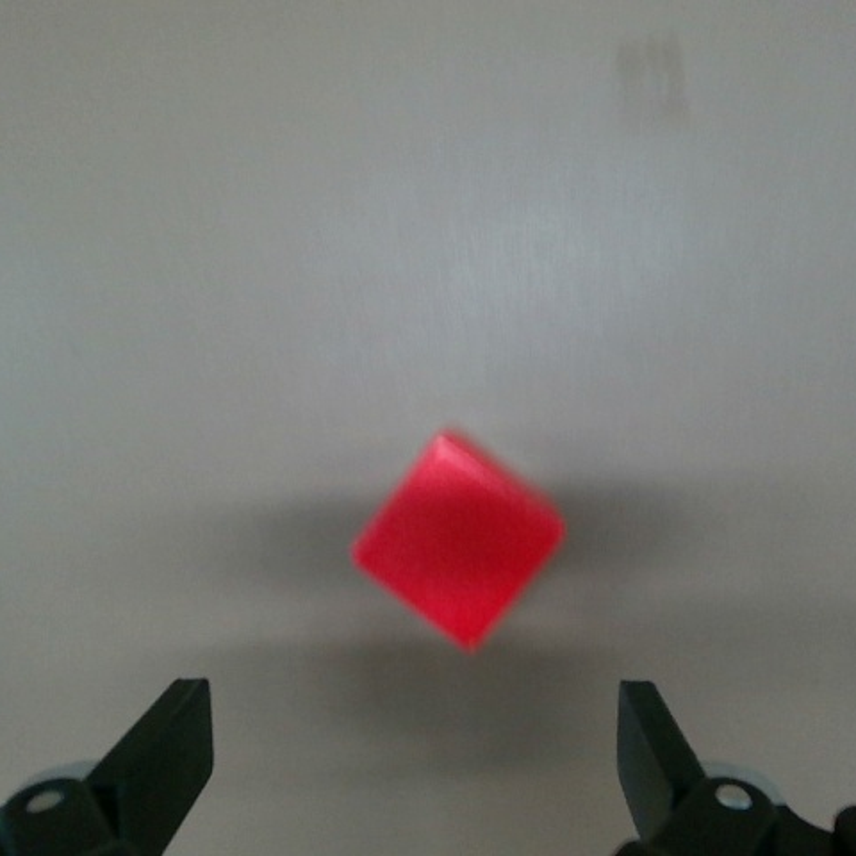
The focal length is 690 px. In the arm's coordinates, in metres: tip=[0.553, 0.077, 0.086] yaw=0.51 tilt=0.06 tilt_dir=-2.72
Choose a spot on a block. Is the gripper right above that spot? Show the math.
Block: at (459, 539)
Going straight down, the gripper lands at: (436, 626)
Error right in the image ≈ 0.007 m
Error up in the image ≈ 0.027 m
Image right, in the arm's axes = (cos(yaw), sin(yaw)) = (cos(0.51), sin(0.51)) = (0.873, 0.488)
Image up, in the arm's axes = (-sin(yaw), cos(yaw)) = (-0.488, 0.873)
Move = error right × image right + error up × image up = 0.007 × (0.873, 0.488) + 0.027 × (-0.488, 0.873) = (-0.007, 0.027) m
New position = tip + move = (0.553, 0.077) + (-0.007, 0.027) = (0.546, 0.104) m
Distance to move = √((-0.007)² + 0.027²) = 0.028 m
Lined up (within 0.02 m)? 0.028 ≥ 0.02, so no
